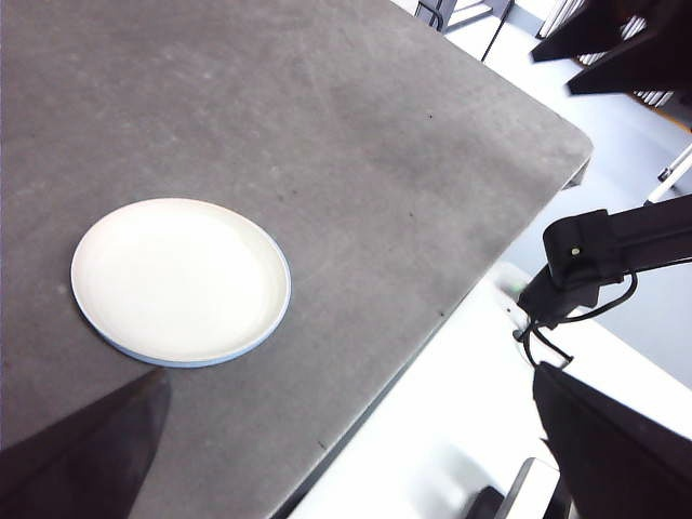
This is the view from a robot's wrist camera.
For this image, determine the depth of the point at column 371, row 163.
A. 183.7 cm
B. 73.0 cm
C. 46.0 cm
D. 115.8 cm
B. 73.0 cm
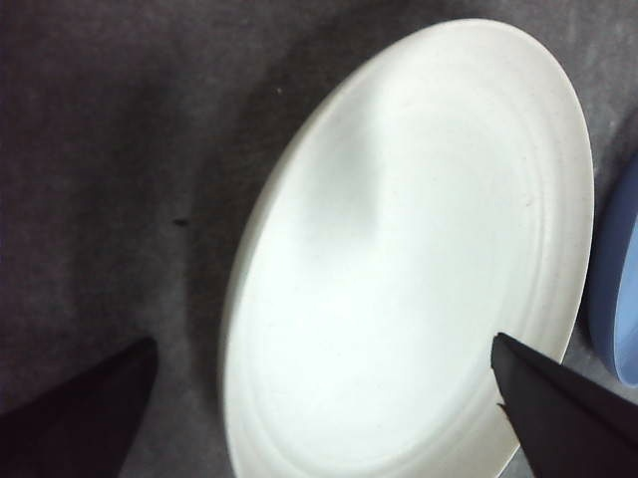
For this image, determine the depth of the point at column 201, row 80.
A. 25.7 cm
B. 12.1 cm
B. 12.1 cm
